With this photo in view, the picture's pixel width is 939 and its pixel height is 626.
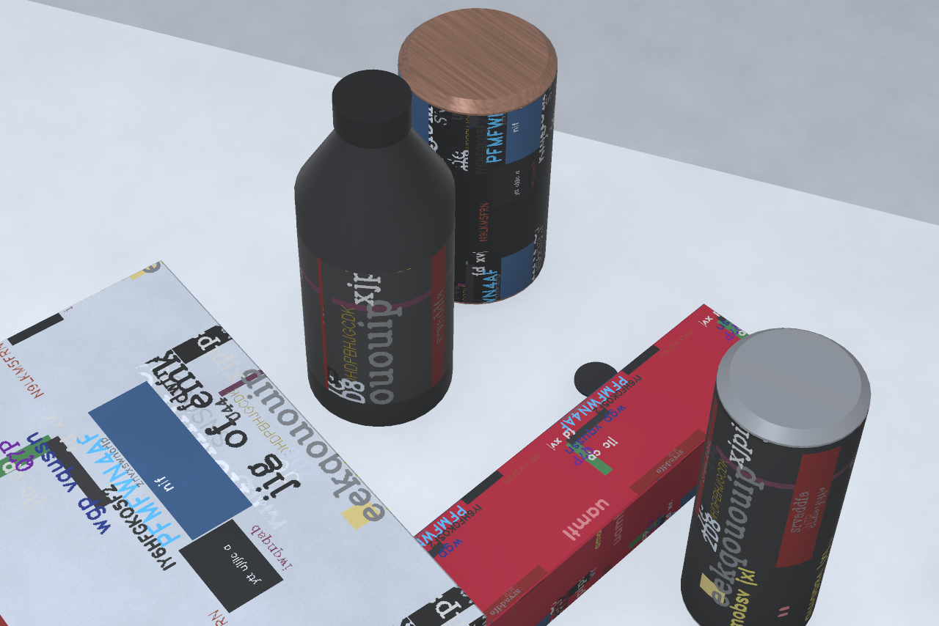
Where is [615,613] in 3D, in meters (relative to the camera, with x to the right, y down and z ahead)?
(0.057, 0.118, 0.742)

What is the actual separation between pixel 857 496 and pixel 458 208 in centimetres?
20.5

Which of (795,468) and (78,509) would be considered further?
(78,509)

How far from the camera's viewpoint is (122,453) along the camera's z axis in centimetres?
71.6

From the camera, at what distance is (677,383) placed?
772 millimetres

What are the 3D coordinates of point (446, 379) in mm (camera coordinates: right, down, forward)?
(-10, 28, 809)

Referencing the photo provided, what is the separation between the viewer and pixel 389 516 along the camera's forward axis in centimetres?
69.8

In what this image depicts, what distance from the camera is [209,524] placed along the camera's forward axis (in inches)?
27.34

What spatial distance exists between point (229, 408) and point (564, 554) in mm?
140

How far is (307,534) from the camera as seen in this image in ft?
2.271

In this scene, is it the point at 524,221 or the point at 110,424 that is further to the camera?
the point at 524,221

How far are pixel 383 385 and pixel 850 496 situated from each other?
0.198m

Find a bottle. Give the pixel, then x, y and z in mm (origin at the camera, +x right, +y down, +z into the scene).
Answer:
(376, 258), at (-36, -21, 726)

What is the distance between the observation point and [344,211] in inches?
28.30

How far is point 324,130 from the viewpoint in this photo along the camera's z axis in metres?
0.926

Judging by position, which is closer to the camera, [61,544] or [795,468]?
[795,468]

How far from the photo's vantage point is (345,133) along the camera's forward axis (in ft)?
2.313

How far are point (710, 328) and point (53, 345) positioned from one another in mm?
269
